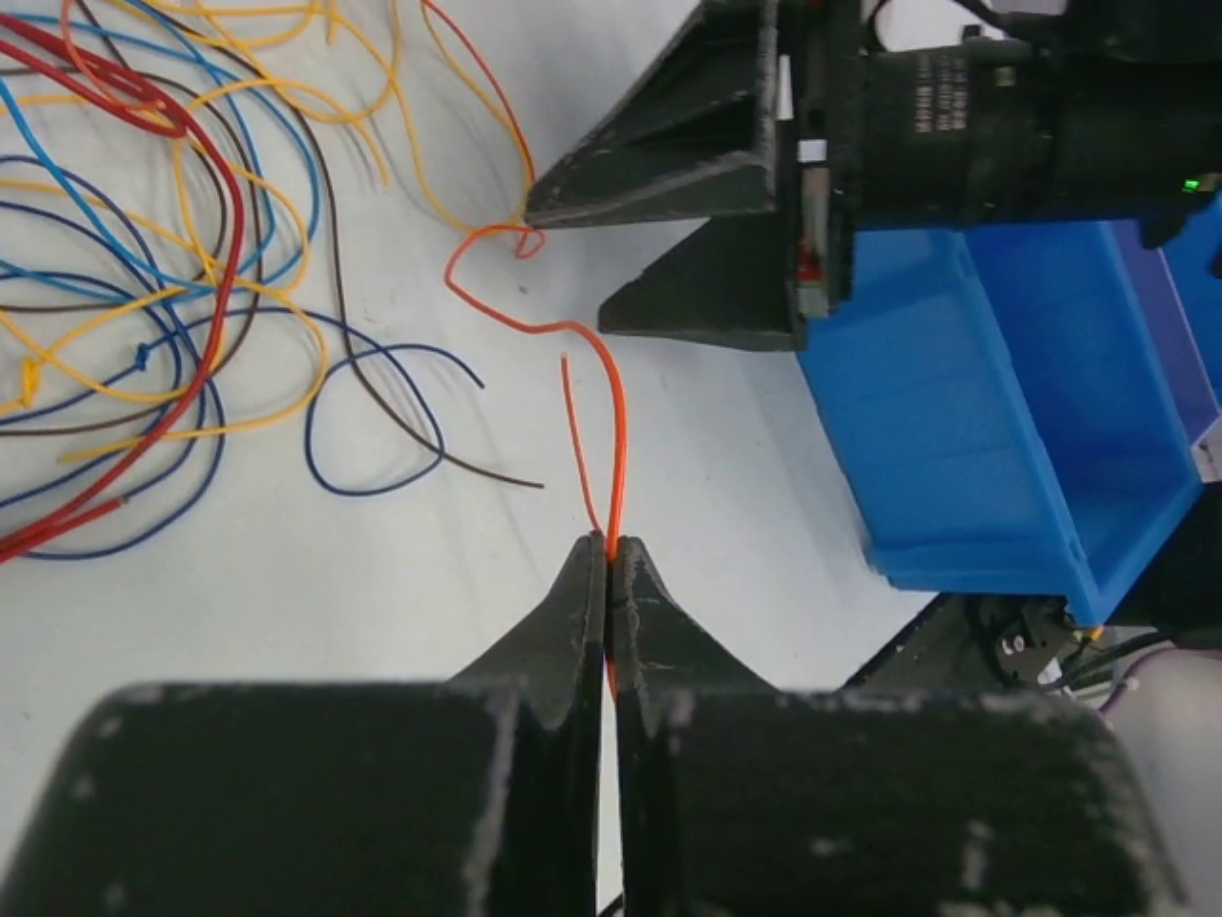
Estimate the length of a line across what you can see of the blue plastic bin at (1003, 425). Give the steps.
Physical span: about 17.5 cm
Edges: (846, 477), (1158, 365)
Span in pixels = sqrt((1158 - 846)^2 + (477 - 365)^2) = 331 px
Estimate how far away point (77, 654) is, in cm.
22.4
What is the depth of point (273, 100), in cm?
28.0
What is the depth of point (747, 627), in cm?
36.4
